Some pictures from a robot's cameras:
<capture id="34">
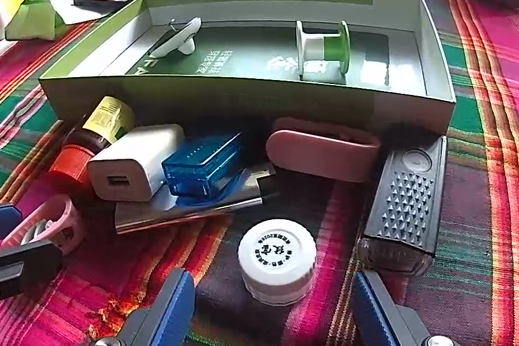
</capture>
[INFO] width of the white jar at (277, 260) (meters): 0.026
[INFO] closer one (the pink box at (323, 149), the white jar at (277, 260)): white jar
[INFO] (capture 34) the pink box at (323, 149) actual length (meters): 0.045
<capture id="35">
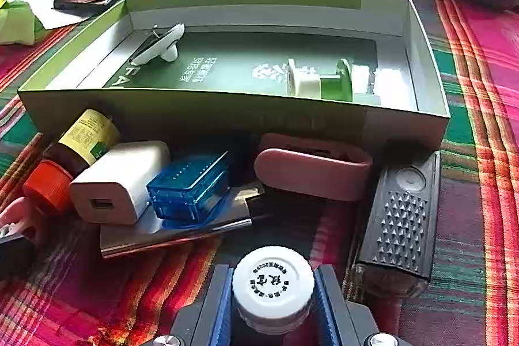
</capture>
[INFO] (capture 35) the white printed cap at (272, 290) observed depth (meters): 0.108
